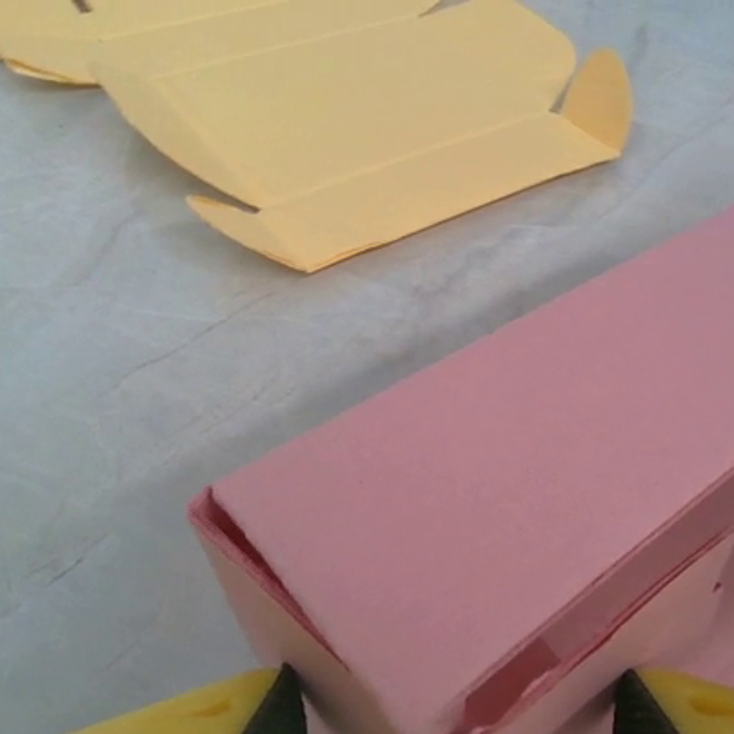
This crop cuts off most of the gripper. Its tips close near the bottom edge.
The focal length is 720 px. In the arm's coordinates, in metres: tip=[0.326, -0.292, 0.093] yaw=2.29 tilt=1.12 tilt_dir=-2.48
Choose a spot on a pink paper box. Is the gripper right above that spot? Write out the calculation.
Pink paper box: at (627, 482)
Spot straight below the gripper: (459, 708)
Offset right in the image ≈ 0.013 m
Offset up in the image ≈ 0.012 m
Image right, in the arm's axes = (cos(yaw), sin(yaw)) = (cos(2.29), sin(2.29)) = (-0.659, 0.752)
Image up, in the arm's axes = (-sin(yaw), cos(yaw)) = (-0.752, -0.659)
Move = offset right * image right + offset up * image up = 0.013 * (-0.659, 0.752) + 0.012 * (-0.752, -0.659) = (-0.018, 0.002) m
Target = tip + move = (0.326, -0.292) + (-0.018, 0.002) = (0.308, -0.290) m
Distance to move = sqrt((-0.018)^2 + 0.002^2) = 0.018 m
Lined up (within 0.02 m)? 0.018 < 0.02, so yes
